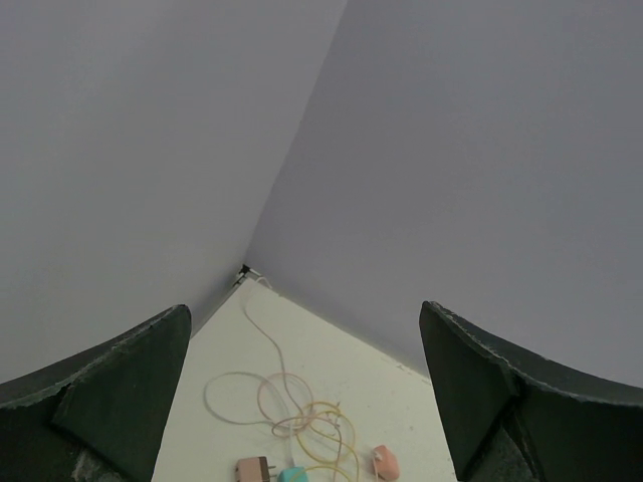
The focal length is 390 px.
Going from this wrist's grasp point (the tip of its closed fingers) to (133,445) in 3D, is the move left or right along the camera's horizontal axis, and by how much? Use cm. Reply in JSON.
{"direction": "left", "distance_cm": 4.4}

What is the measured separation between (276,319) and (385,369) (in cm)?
27.1

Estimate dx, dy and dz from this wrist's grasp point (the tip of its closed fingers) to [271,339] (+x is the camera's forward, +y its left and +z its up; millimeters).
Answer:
(678, 110, -177)

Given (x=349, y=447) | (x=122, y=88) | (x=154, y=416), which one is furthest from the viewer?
(x=349, y=447)

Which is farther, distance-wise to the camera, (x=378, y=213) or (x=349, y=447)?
(x=378, y=213)

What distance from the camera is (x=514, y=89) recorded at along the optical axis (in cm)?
65.8

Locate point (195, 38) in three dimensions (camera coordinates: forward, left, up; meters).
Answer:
(0.375, 0.128, 0.199)

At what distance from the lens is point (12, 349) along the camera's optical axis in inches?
14.10

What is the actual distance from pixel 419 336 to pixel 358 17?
0.682 meters

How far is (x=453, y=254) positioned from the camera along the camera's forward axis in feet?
2.677

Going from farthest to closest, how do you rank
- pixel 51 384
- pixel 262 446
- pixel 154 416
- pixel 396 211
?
pixel 396 211 > pixel 262 446 > pixel 154 416 > pixel 51 384

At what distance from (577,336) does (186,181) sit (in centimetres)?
81.7

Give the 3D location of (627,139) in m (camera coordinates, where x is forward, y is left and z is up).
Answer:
(0.637, -0.493, 0.173)

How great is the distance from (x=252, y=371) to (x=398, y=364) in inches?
14.11

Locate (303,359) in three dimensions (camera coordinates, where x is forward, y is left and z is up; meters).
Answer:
(0.817, 0.050, -0.242)

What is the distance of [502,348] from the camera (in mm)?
97

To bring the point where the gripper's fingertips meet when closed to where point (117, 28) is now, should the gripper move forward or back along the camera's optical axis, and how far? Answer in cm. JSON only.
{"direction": "forward", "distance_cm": 14.0}

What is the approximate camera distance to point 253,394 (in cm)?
70.4

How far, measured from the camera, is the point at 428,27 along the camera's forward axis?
2.160 feet

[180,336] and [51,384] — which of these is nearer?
[51,384]

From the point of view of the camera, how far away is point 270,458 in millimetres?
625

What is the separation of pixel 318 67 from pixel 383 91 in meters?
0.131

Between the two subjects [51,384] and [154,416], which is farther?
[154,416]

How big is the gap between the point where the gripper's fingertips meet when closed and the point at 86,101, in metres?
0.267

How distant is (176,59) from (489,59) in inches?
20.50

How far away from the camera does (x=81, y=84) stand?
28.5 cm

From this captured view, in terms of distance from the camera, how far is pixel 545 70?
0.633 meters
